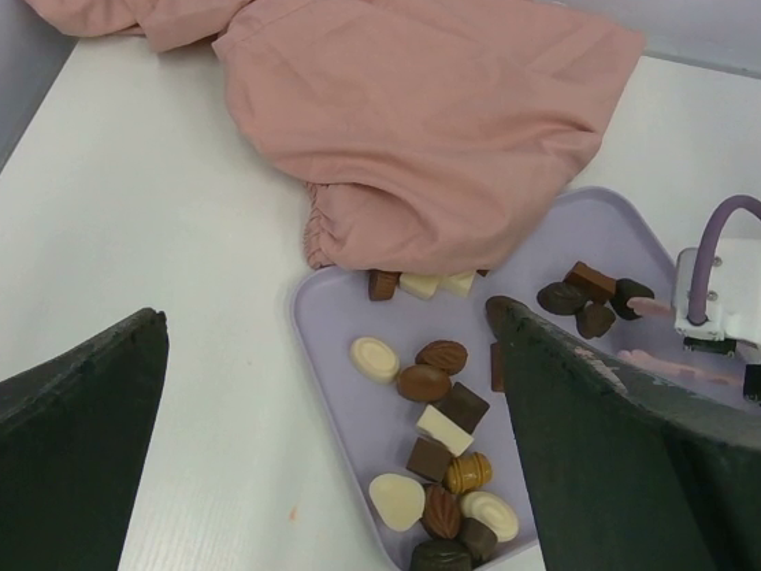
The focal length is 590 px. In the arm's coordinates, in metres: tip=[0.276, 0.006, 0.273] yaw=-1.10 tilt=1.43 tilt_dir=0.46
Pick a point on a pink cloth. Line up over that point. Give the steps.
Pink cloth: at (407, 104)
Spot straight below the gripper: (301, 490)
Error right in the picture ≈ 0.077 m
Error up in the picture ≈ 0.284 m
Picture right, in the arm's axes = (cos(yaw), sin(yaw)) = (cos(-1.10), sin(-1.10)) = (0.454, -0.891)
Picture up, in the arm's axes = (-sin(yaw), cos(yaw)) = (0.891, 0.454)
Move = error right · picture right + error up · picture up = 0.077 · (0.454, -0.891) + 0.284 · (0.891, 0.454) = (0.288, 0.060) m
Target = tip + move = (0.276, 0.006) + (0.288, 0.060) = (0.564, 0.066) m
Distance to move = √(0.288² + 0.060²) = 0.294 m
Lined up before the move (within 0.02 m)? 0.294 ≥ 0.02, so no
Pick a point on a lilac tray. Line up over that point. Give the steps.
Lilac tray: at (585, 232)
Spot straight below the gripper: (301, 490)
Error right in the picture ≈ 0.230 m
Error up in the picture ≈ 0.201 m
Picture right, in the arm's axes = (cos(yaw), sin(yaw)) = (cos(-1.10), sin(-1.10)) = (0.454, -0.891)
Picture up, in the arm's axes = (-sin(yaw), cos(yaw)) = (0.891, 0.454)
Move = error right · picture right + error up · picture up = 0.230 · (0.454, -0.891) + 0.201 · (0.891, 0.454) = (0.284, -0.114) m
Target = tip + move = (0.276, 0.006) + (0.284, -0.114) = (0.560, -0.108) m
Distance to move = √(0.284² + (-0.114)²) = 0.306 m
Lined up before the move (within 0.02 m)? 0.306 ≥ 0.02, so no
